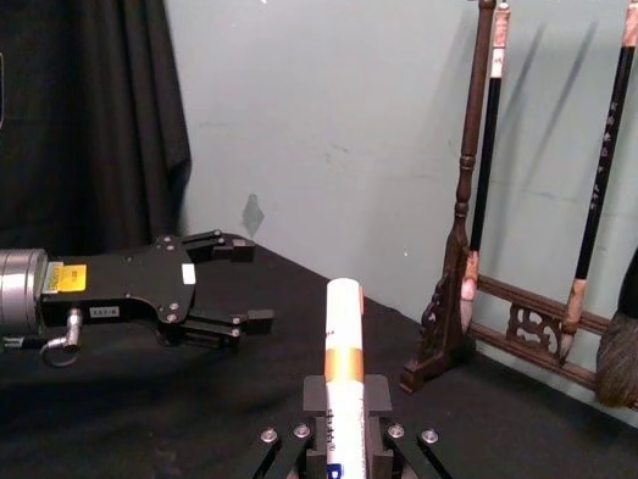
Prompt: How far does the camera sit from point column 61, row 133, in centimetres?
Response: 83.7 centimetres

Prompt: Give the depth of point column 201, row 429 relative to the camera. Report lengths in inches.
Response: 14.8 inches

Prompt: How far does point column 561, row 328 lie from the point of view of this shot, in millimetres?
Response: 349 millimetres

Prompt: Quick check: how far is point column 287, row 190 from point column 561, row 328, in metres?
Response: 0.443 metres

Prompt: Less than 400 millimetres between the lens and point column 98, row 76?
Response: no

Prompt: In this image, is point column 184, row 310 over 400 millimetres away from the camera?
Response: no

